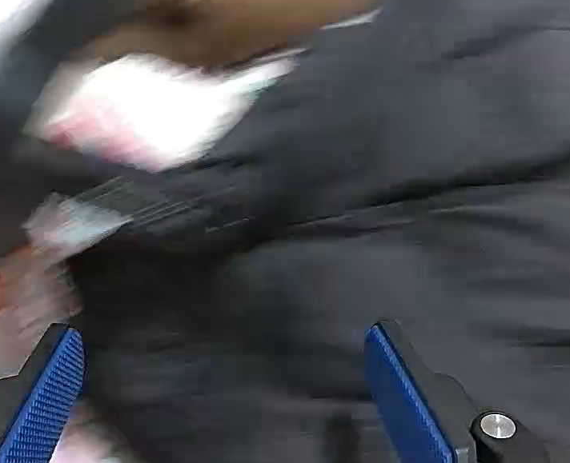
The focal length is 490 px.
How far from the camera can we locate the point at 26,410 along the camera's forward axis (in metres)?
0.076

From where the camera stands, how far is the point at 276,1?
42.0 cm

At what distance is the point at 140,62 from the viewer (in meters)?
0.439

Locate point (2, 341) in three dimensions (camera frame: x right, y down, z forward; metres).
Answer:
(-0.146, 0.060, 0.227)

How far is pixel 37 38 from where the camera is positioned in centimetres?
11.8

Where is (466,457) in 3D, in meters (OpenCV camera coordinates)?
(0.030, 0.036, 0.071)

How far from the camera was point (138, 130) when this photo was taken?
14.98 inches

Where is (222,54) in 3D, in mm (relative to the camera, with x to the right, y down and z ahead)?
(-50, -147, 394)

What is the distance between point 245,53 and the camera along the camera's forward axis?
0.410 m

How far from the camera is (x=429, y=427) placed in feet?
0.260

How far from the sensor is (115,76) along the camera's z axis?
1.472 feet

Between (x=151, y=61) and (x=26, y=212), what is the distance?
1.125 ft

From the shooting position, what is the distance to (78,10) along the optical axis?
123 millimetres
